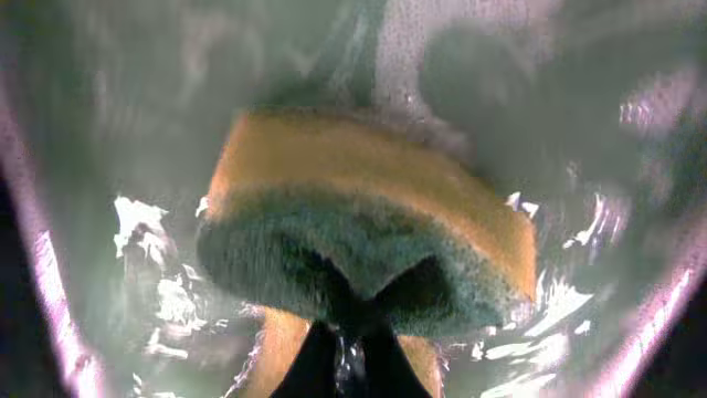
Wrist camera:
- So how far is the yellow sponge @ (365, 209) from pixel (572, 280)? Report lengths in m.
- 0.066 meters
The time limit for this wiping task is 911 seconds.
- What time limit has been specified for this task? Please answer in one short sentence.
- The specified time limit is 911 seconds.
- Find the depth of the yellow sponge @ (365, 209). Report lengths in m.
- 0.071 meters
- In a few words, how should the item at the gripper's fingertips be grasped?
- Pinch it gently but securely.
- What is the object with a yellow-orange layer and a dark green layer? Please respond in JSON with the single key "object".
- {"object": "sponge"}
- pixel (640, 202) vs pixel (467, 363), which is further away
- pixel (467, 363)
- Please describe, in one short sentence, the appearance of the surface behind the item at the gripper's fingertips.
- The surface is greyish-green and glossy, with bright reflections.
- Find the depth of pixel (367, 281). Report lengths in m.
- 0.079 meters
